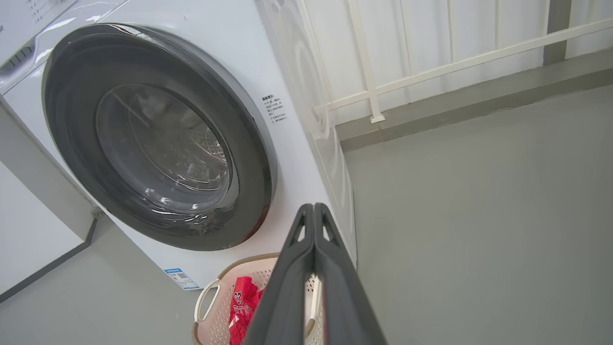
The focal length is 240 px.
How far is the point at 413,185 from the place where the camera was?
0.822 metres

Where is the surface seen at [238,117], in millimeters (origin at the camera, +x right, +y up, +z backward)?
(-102, 85, -368)

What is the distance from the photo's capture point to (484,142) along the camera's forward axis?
86.8 cm

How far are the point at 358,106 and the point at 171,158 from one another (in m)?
1.018

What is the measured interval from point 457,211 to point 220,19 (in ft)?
2.372

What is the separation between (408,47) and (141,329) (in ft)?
5.180

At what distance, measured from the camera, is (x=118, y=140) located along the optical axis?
1.730ft

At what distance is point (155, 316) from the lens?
759mm

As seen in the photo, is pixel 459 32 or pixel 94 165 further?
pixel 459 32

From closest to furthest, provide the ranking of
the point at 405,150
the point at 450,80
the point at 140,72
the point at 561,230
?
1. the point at 140,72
2. the point at 561,230
3. the point at 405,150
4. the point at 450,80

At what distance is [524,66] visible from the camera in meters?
1.128

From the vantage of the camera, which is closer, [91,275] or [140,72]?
[140,72]

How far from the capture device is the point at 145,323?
2.443ft

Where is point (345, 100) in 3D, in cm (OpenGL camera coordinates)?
(21.7, 36.3, -119.4)

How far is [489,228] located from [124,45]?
832mm

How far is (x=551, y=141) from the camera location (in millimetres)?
731

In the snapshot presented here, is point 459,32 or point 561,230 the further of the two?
point 459,32

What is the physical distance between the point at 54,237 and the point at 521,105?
2.519 meters

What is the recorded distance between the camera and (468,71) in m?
1.171

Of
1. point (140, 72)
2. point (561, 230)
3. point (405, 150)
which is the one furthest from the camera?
point (405, 150)

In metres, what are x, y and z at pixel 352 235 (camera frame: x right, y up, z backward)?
(0.135, -0.175, -0.638)

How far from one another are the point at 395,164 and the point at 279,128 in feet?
2.268

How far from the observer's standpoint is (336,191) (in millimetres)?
578
